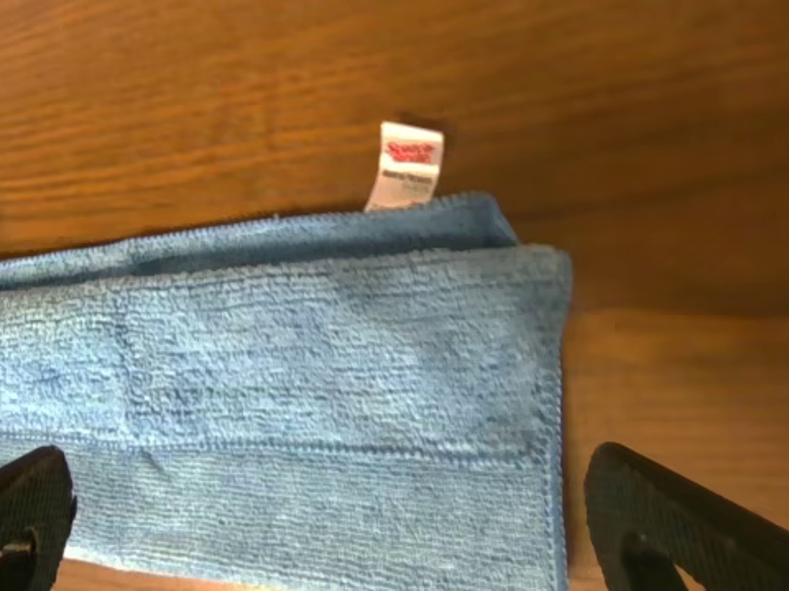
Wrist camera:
[INFO] the blue cloth located at (283, 375) L-R distance from jaws (centimetres): left: 1.2
[INFO] the blue cloth located at (283, 375) axial distance ahead of gripper (centimetres): 7.3
